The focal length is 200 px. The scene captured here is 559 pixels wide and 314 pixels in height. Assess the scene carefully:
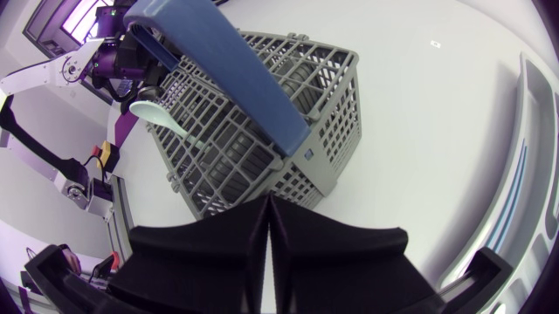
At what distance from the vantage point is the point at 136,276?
0.031 m

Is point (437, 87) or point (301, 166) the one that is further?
point (437, 87)

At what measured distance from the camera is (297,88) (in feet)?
0.367

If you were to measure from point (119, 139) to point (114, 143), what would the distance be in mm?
44

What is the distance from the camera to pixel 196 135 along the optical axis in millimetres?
140

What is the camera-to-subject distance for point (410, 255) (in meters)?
0.134

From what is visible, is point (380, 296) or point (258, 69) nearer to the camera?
point (380, 296)

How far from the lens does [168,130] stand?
171 millimetres

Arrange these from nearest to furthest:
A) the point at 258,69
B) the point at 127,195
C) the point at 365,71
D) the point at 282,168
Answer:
the point at 258,69 → the point at 282,168 → the point at 365,71 → the point at 127,195

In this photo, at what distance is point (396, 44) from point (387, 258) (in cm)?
32.3

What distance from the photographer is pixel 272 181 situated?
0.315 ft

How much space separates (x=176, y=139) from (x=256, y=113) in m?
0.103

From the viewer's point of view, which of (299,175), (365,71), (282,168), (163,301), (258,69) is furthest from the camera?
(365,71)

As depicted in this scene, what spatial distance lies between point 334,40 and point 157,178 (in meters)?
0.418

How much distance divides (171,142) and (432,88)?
11.84 inches

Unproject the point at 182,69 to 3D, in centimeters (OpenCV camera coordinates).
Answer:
(-10.8, -9.5, 21.2)

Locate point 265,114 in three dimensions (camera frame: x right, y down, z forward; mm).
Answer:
(-2, -12, 72)

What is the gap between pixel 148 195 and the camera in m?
0.339

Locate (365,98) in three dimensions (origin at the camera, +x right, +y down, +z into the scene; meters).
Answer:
(0.119, -0.062, 0.227)

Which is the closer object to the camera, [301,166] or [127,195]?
[301,166]

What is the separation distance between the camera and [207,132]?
13.1 centimetres

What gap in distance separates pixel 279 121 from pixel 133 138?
58.5 centimetres

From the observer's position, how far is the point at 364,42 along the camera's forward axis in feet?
0.873
